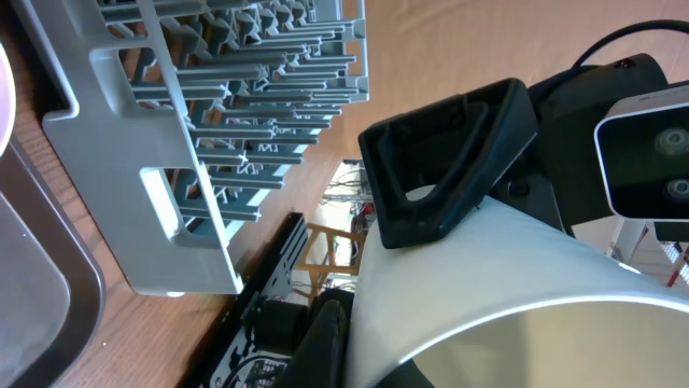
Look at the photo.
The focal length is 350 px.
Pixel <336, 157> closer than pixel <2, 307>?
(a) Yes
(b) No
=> b
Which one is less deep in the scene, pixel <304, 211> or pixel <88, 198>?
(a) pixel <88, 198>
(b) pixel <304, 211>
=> a
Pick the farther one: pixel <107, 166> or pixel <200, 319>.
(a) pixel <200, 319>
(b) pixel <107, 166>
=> a
